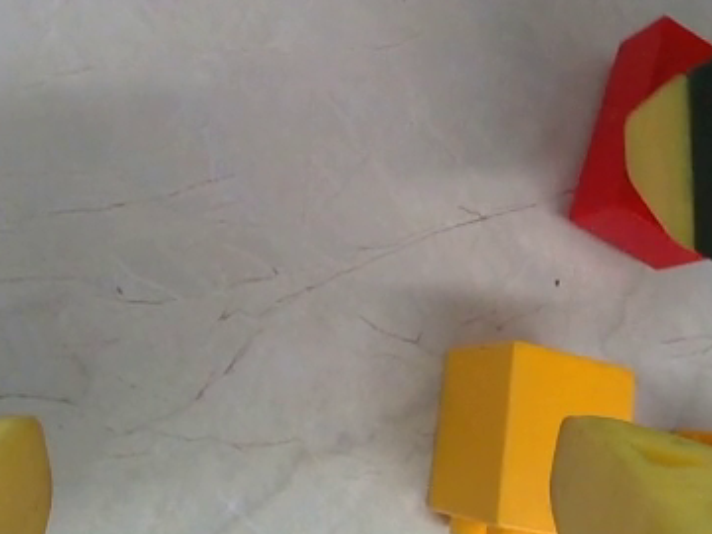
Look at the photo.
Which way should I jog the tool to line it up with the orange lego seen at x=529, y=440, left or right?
Right

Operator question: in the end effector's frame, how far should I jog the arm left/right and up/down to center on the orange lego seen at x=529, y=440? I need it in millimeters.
49 millimeters to the right, then 51 millimeters down

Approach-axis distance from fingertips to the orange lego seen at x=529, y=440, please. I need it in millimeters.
54 millimeters

